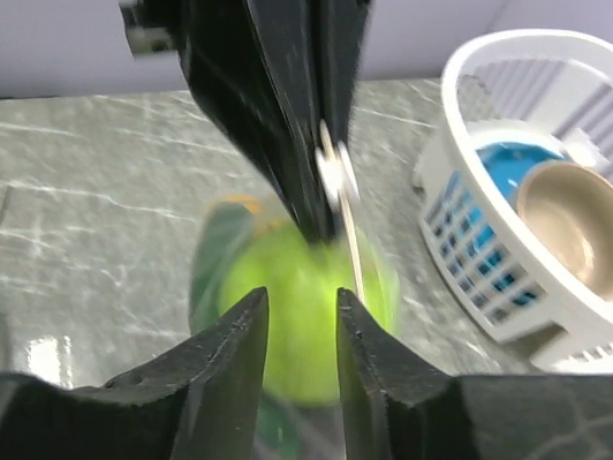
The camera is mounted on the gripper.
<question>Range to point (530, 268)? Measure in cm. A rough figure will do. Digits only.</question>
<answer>37</answer>
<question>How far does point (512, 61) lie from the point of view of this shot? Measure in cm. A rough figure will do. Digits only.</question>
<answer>57</answer>
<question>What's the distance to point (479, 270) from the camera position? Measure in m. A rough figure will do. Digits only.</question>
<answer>0.45</answer>
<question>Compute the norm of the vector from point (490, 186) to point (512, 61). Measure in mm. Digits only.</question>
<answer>272</answer>
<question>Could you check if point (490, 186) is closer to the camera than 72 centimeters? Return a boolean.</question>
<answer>True</answer>
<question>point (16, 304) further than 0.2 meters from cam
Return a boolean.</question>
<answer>True</answer>
